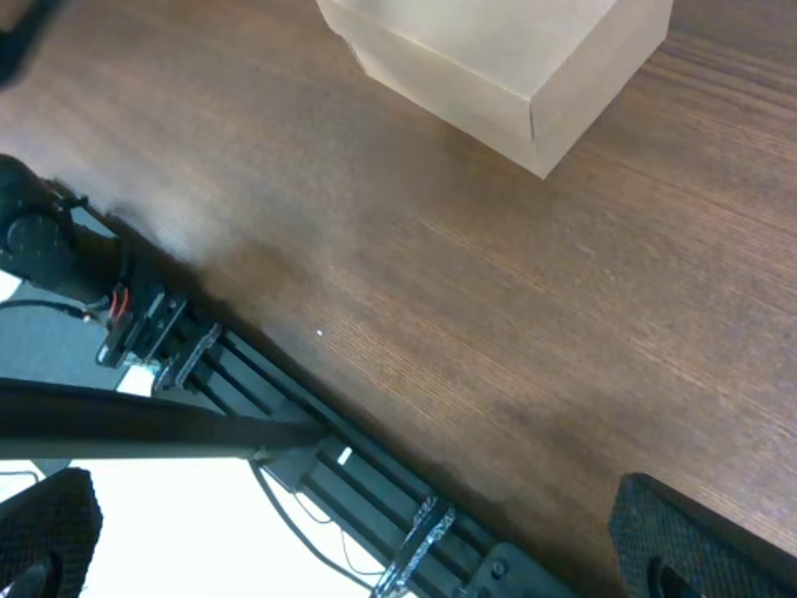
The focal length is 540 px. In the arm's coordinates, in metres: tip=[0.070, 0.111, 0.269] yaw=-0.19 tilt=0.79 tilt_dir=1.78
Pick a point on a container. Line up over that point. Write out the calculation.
Container: pixel (495, 68)
Where the gripper would land: (519, 468)
Offset right in the picture: about 0.013 m (as if seen from straight overhead; perspective puts the point's pixel left of the landing spot)
Offset up in the picture: about 0.223 m
Picture right, in the arm's axes = (cos(yaw), sin(yaw)) = (cos(-0.19), sin(-0.19)) = (0.982, -0.189)
Picture up, in the arm's axes = (-sin(yaw), cos(yaw)) = (0.189, 0.982)
Move = offset right * picture right + offset up * picture up = 0.013 * (0.982, -0.189) + 0.223 * (0.189, 0.982) = (0.055, 0.217) m
New position = tip + move = (0.070, 0.111) + (0.055, 0.217) = (0.125, 0.328) m
Length of the move = sqrt(0.055^2 + 0.217^2) = 0.224 m
Already lined up (within 0.02 m)? 0.224 >= 0.02, so no
